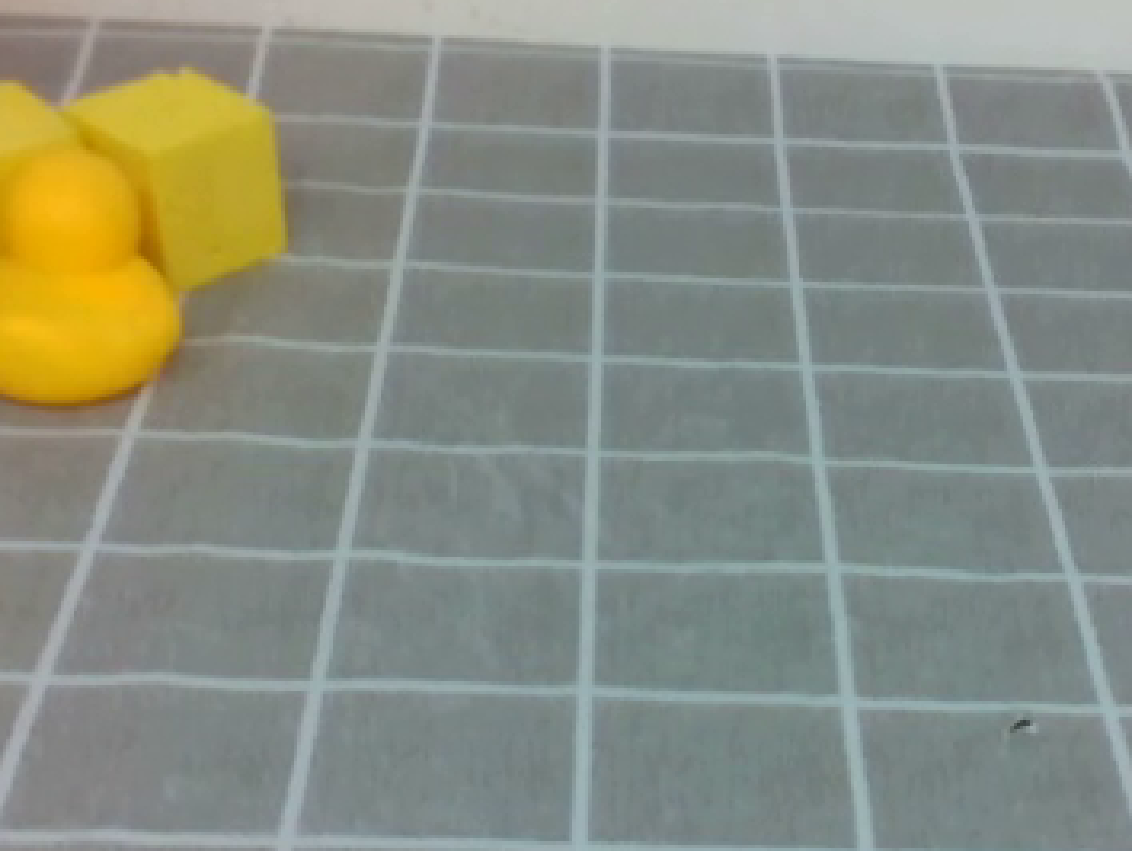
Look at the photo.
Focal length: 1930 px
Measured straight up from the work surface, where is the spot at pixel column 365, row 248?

Its height is 0.0 inches.

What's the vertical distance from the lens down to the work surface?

It's 9.6 inches up.

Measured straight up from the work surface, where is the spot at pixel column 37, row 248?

It's 1.1 inches up.

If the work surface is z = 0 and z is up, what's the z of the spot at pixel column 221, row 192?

Its height is 0.9 inches.

